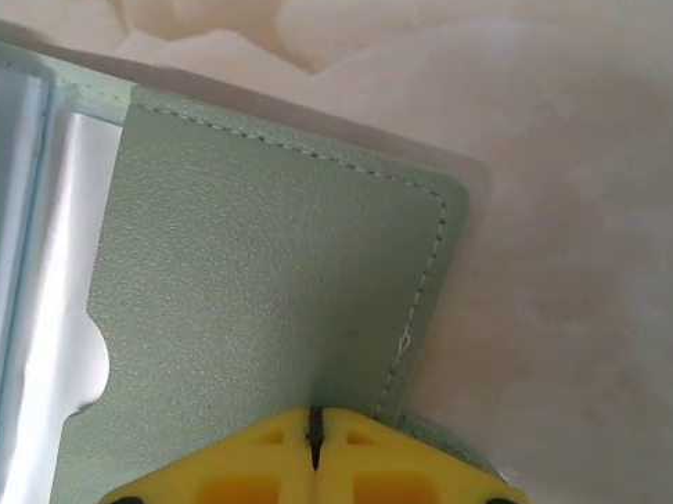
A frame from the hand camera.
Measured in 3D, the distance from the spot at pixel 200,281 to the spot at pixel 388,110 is 1.7 in.
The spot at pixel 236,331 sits 3.7 in from the camera.
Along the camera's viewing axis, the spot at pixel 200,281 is 3.7 in out.
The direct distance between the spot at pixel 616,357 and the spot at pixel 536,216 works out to 1.0 in.
